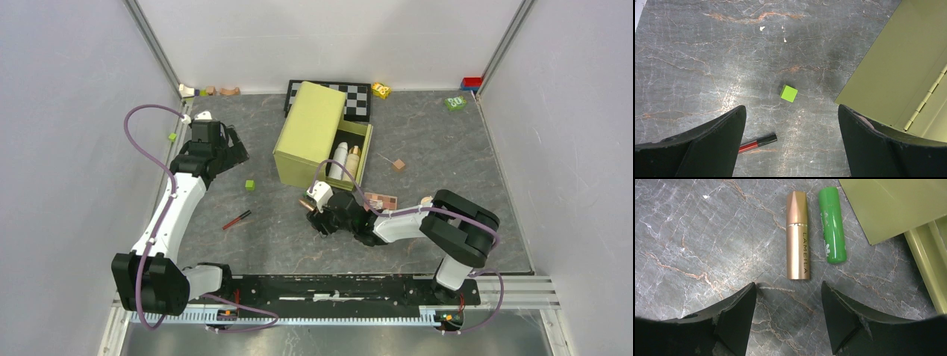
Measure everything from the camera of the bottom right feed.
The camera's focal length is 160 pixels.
Along whichever side is longest, how long is the bronze tube seen at (x=797, y=236)?
a. 27.8 cm
b. 14.8 cm
c. 7.9 cm
d. 4.2 cm
-> c. 7.9 cm
open gripper how much for the bronze tube seen at (x=797, y=236)?
a. 4.2 cm
b. 2.0 cm
c. 0.4 cm
d. 0.9 cm
-> b. 2.0 cm
